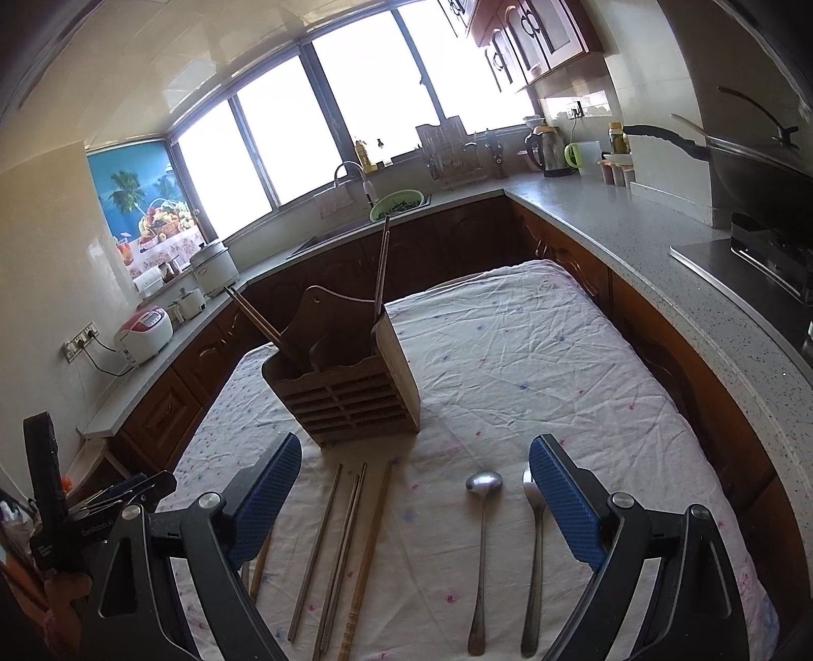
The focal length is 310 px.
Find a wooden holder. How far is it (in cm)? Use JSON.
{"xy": [360, 391], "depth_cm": 33.5}
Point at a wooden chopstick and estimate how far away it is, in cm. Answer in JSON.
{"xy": [371, 542], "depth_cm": 26.0}
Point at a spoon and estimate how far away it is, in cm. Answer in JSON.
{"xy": [483, 483], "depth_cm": 27.5}
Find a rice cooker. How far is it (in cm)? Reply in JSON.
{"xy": [216, 271], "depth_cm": 158.7}
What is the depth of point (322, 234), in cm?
187.8
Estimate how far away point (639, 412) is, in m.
0.262
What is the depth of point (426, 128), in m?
1.468
